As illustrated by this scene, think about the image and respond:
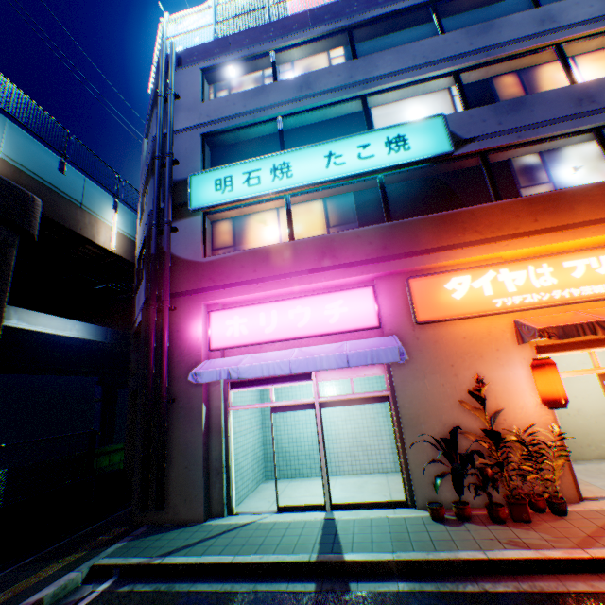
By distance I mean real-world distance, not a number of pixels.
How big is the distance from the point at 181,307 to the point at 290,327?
10.8 feet

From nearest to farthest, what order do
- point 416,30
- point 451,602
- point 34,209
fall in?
1. point 451,602
2. point 34,209
3. point 416,30

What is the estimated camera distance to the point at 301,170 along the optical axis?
29.4ft

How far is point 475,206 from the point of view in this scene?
7.74 meters

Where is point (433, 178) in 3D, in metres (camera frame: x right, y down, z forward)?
(3.84, -3.65, 8.88)

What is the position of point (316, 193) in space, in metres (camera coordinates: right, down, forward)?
(0.42, -3.32, 9.19)

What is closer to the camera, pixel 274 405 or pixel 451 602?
pixel 451 602

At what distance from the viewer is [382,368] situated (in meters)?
7.57

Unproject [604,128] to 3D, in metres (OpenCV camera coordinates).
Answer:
(7.71, -4.45, 7.73)

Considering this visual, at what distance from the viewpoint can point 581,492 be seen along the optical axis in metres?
6.51

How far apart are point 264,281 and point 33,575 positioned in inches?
287

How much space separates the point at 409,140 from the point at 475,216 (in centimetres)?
285

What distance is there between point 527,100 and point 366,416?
10.3 meters

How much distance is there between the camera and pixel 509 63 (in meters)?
9.03

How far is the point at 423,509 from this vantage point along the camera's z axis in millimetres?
6504

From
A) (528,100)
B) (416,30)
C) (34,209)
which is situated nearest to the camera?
(528,100)

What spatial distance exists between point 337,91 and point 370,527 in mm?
11704

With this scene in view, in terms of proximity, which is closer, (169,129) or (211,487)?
(211,487)

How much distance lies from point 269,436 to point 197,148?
10.1 m

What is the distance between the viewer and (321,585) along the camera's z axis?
4629mm

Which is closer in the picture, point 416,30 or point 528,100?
point 528,100

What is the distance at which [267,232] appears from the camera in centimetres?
948

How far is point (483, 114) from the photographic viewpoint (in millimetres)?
8367
